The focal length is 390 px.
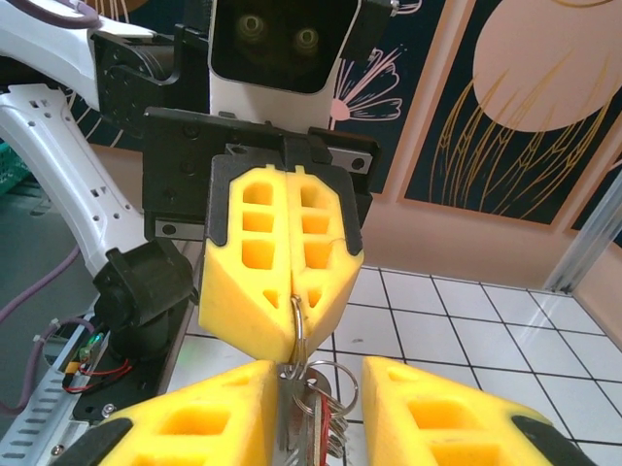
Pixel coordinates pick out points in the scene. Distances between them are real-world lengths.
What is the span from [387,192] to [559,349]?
382 millimetres

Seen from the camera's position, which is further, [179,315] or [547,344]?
[547,344]

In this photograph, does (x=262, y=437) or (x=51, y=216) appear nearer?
(x=262, y=437)

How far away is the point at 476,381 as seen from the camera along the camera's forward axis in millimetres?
526

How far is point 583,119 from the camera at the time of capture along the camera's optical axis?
644 millimetres

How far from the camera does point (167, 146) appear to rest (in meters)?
0.144

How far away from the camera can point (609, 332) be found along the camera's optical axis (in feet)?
2.225

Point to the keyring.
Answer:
(297, 335)

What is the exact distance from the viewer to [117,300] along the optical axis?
1.178 feet

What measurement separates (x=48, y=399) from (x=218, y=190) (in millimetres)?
403

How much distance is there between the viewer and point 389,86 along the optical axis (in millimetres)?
609

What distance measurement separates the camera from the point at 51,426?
37.0 centimetres

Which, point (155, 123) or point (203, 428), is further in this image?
point (155, 123)

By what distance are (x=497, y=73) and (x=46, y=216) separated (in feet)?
2.530

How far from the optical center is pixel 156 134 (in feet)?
0.462

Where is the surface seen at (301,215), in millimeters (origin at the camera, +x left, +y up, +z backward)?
(3, 7, -128)

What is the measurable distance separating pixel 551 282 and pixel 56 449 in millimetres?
896

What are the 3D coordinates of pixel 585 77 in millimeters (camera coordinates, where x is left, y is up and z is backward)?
(-440, 256, -608)
